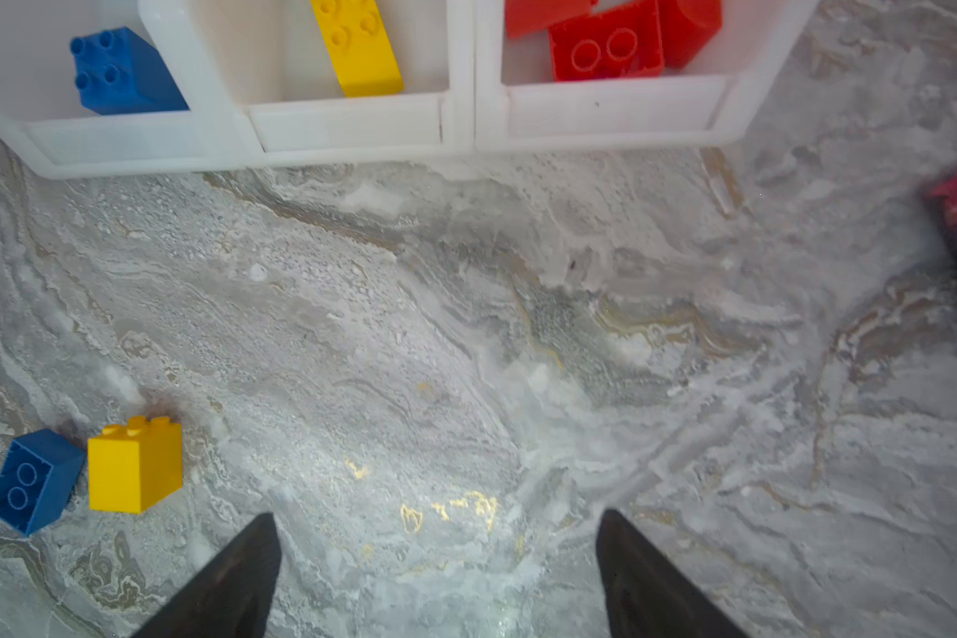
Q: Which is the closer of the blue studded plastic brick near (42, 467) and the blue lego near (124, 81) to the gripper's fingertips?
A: the blue lego
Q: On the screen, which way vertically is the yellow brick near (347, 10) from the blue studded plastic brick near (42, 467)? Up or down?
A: up
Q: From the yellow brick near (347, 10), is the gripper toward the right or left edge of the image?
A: right
